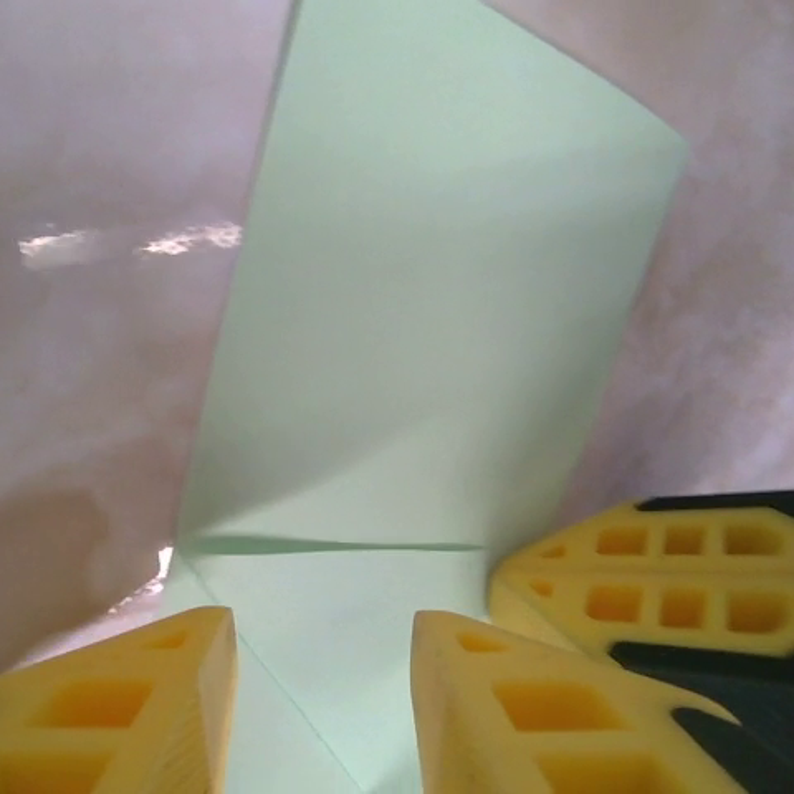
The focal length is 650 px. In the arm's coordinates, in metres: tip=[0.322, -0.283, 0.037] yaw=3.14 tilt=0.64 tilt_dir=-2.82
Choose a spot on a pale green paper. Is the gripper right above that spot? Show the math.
Pale green paper: pixel (460, 197)
Spot straight below the gripper: (246, 570)
Error right in the image: about 0.045 m
Error up in the image: about 0.063 m
Image right, in the arm's axes = (cos(yaw), sin(yaw)) = (cos(3.14), sin(3.14)) = (-1.000, 0.002)
Image up, in the arm's axes = (-sin(yaw), cos(yaw)) = (-0.002, -1.000)
Move = error right * image right + error up * image up = 0.045 * (-1.000, 0.002) + 0.063 * (-0.002, -1.000) = (-0.045, -0.063) m
New position = tip + move = (0.322, -0.283) + (-0.045, -0.063) = (0.277, -0.346) m
Distance to move = sqrt((-0.045)^2 + (-0.063)^2) = 0.077 m
Lined up (within 0.02 m)? 0.077 >= 0.02, so no
